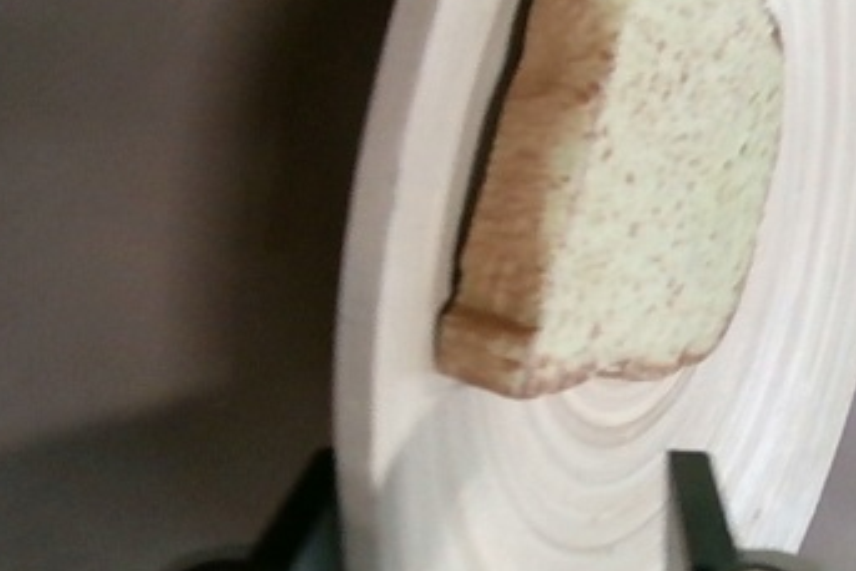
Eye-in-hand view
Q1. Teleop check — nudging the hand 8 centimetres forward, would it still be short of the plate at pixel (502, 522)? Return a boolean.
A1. false

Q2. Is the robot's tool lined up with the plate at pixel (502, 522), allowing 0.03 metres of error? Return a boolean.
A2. true

